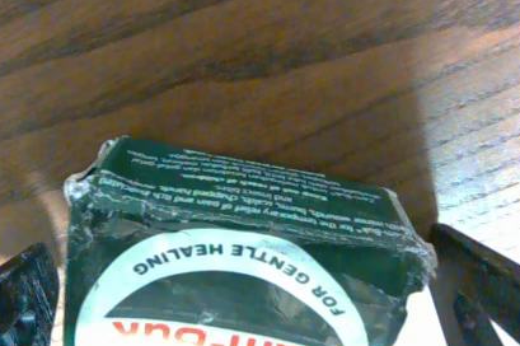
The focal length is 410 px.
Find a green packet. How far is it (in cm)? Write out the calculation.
Location: (238, 256)
Edge pixels: (68, 245), (427, 245)
Size in pixels = 427 - 68 = 359 px
Physical size ≈ 6.2 cm
Depth = focal length * physical size / size in pixels = 410 * 6.2 / 359 = 7.1 cm
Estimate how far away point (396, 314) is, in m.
0.07
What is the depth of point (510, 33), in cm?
8.2
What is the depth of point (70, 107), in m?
0.09
